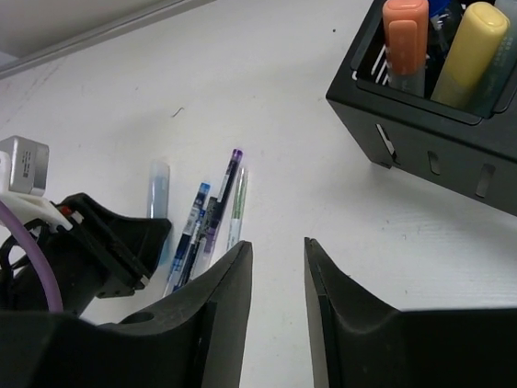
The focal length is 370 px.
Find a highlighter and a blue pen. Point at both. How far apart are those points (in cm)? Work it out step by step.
Highlighter: at (484, 27), depth: about 17.3 cm
Blue pen: at (203, 188), depth: about 38.7 cm
Gap in the image plane: about 19.9 cm
Depth gap = 38.7 - 17.3 = 21.4 cm
Total distance = sqrt(gap in the image plane^2 + depth gap^2) = sqrt(19.9^2 + 21.4^2) = 29.2 cm
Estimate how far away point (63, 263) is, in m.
0.274
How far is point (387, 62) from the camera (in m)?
0.222
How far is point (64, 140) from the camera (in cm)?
51.3
